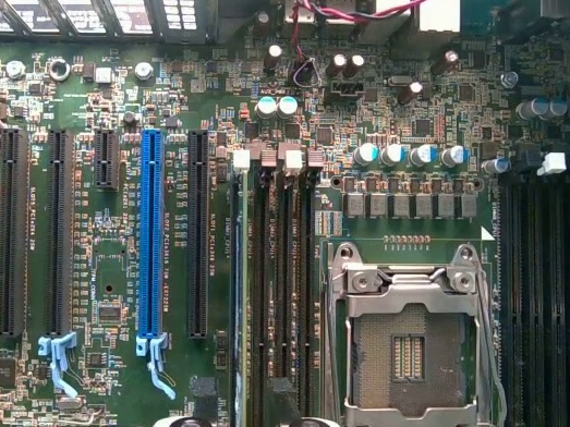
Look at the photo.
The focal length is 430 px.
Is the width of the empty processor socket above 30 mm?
Yep
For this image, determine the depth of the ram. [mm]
187 mm
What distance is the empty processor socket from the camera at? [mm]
194 mm
